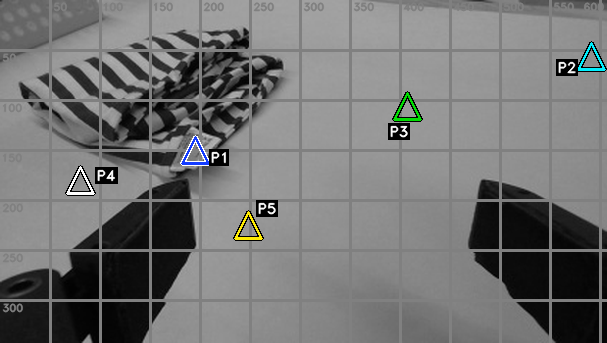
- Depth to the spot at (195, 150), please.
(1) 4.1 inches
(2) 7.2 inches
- (2) 7.2 inches
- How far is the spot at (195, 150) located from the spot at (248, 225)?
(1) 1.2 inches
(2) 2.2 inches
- (2) 2.2 inches
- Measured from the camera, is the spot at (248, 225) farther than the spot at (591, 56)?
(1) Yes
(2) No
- (2) No
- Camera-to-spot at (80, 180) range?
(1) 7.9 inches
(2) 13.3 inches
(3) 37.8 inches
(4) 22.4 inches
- (1) 7.9 inches
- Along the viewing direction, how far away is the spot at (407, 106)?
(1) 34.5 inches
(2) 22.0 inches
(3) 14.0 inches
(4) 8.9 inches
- (4) 8.9 inches
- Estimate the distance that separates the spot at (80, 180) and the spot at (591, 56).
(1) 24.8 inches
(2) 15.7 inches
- (2) 15.7 inches
